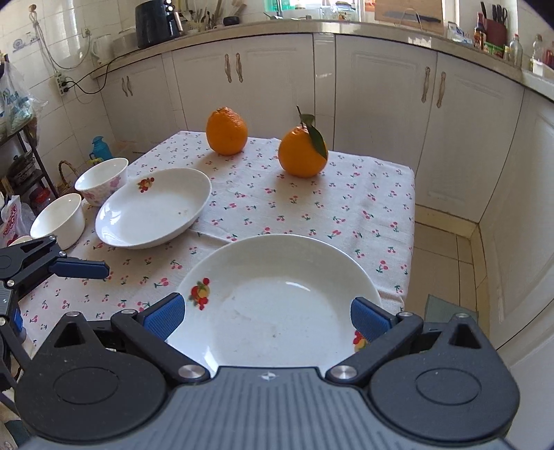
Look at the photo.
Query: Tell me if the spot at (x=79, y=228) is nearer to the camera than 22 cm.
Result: No
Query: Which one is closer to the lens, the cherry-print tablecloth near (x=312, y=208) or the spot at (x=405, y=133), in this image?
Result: cherry-print tablecloth near (x=312, y=208)
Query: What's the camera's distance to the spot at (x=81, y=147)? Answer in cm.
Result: 143.2
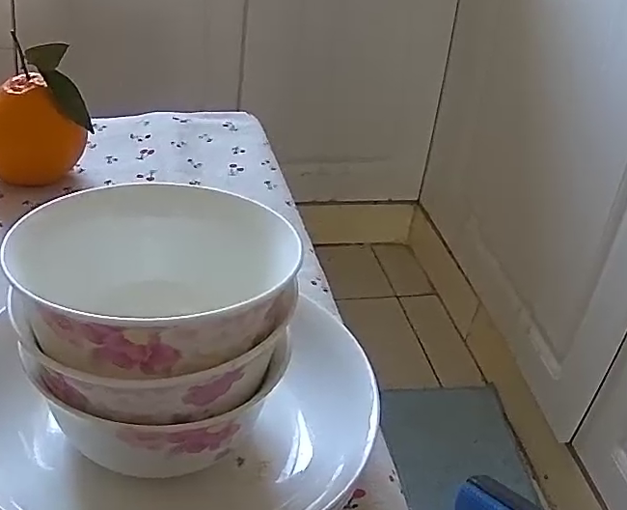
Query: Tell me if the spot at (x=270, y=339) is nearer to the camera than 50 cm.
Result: Yes
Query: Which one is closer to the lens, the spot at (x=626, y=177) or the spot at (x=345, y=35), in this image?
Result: spot at (x=626, y=177)
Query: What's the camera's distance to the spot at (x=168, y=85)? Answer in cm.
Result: 118.1
